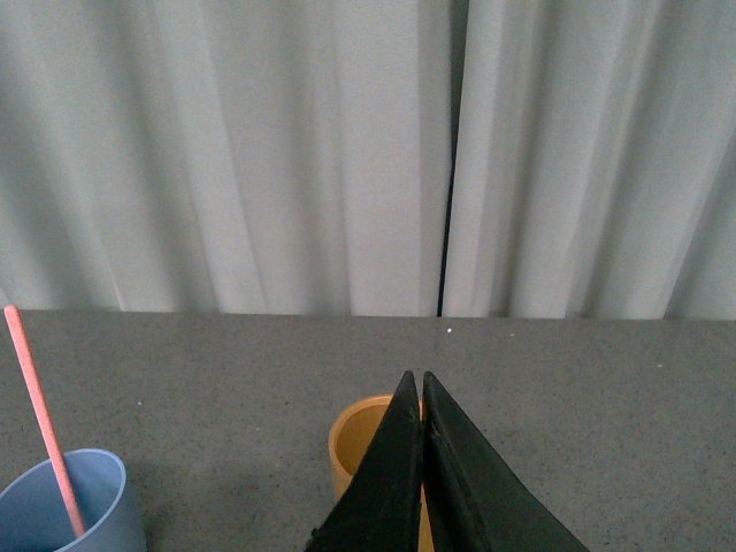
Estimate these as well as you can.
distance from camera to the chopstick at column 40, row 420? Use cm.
30.1 cm
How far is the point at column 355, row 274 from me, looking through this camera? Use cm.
61.8 cm
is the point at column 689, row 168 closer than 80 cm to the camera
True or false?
true
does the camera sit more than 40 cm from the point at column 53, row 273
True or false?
true
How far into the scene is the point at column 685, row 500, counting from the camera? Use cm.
38.9 cm
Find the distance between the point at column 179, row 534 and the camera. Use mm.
370 mm
